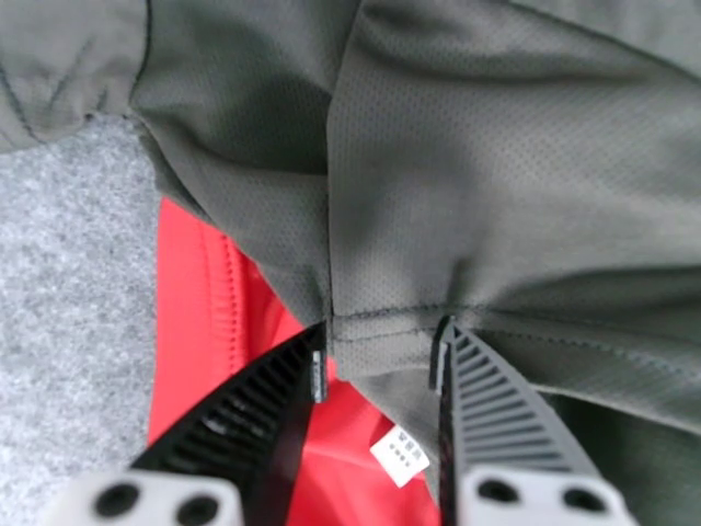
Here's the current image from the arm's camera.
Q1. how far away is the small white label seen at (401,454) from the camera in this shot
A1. Estimated at 0.15 metres.

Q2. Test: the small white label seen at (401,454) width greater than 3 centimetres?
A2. no

